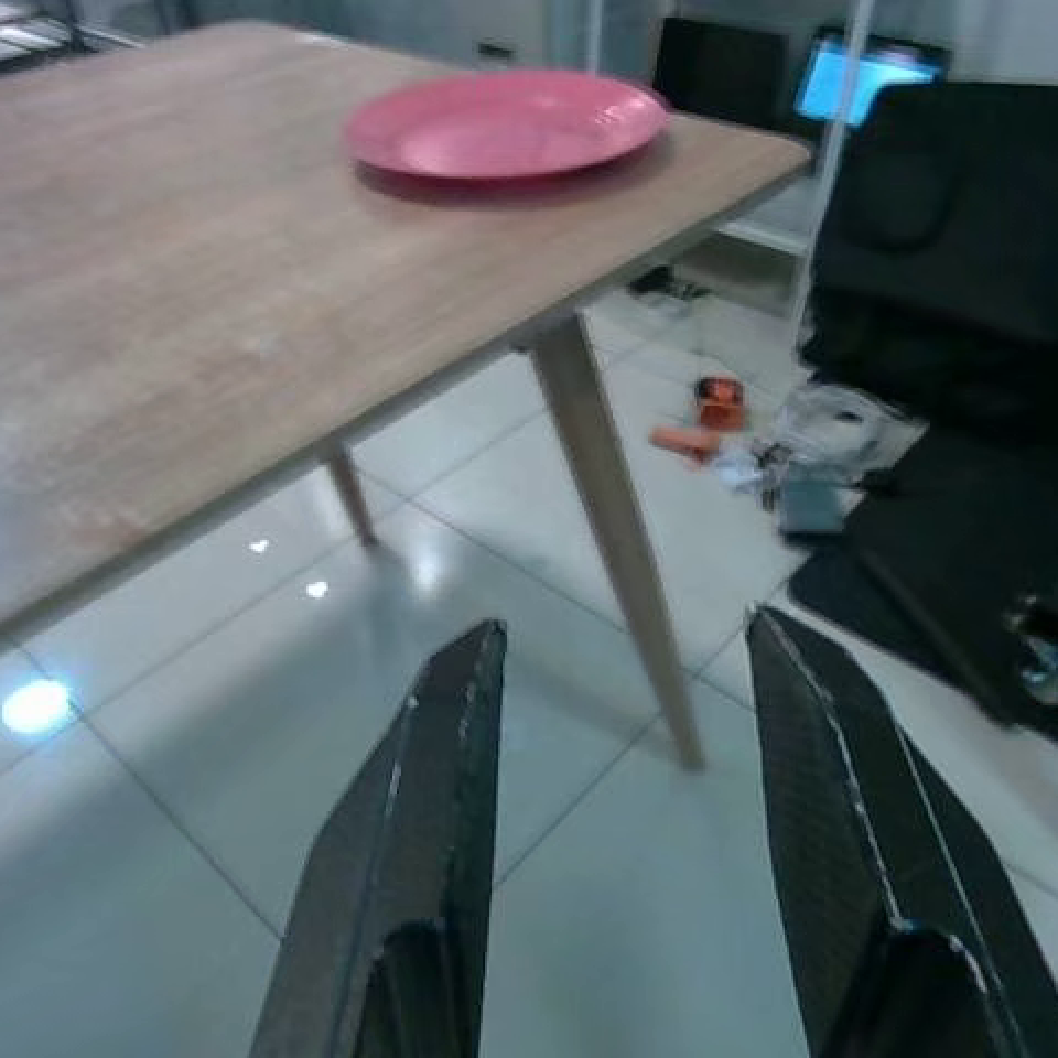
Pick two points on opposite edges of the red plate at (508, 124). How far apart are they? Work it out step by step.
Physical size ≈ 21.9 cm
Edges: (346, 135), (667, 114)
Size in the image = √((667 − 346)² + (135 − 114)²) = 322 px
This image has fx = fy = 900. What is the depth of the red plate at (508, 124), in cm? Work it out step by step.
Distance from the camera = focal length × physical size / size in the image = 900 × 21.9 / 322 = 61.2 cm
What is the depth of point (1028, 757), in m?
0.981
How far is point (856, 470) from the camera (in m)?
1.312
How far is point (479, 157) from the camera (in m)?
0.570
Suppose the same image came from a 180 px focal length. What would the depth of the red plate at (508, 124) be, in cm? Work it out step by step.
Distance from the camera = focal length × physical size / size in the image = 180 × 21.9 / 322 = 12.2 cm
